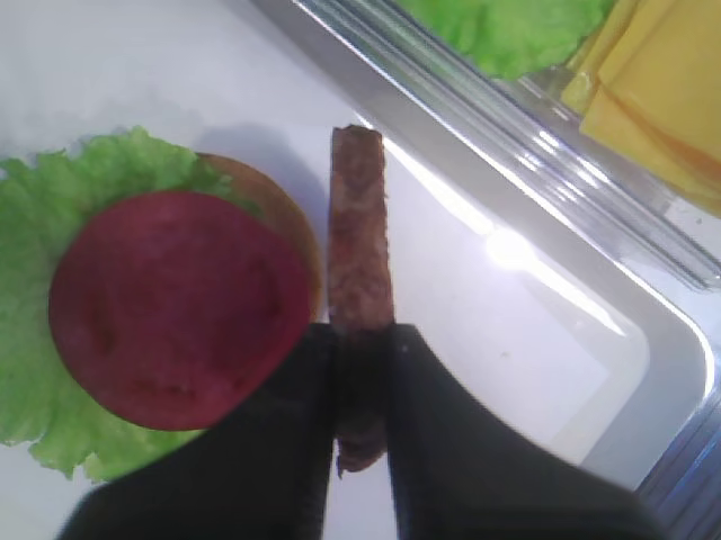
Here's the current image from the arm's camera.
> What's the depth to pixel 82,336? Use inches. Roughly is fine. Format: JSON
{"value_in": 7}
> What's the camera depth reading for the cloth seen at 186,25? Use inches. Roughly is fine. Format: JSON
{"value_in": null}
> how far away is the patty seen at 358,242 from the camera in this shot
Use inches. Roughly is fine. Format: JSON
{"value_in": 5}
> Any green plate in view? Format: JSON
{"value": false}
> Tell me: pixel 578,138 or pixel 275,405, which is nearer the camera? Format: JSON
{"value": "pixel 275,405"}
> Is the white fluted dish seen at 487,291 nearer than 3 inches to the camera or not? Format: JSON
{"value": null}
